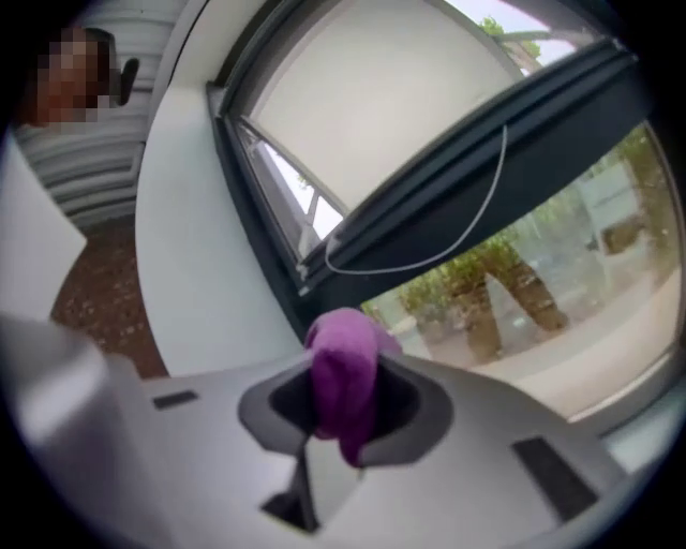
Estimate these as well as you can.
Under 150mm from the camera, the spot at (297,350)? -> no
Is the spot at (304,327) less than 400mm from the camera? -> yes
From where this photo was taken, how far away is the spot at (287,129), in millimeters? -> Close to 454mm.
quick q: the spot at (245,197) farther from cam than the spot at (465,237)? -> yes
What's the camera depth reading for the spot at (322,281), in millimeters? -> Depth: 278mm.
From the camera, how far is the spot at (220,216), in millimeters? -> Looks like 321mm.
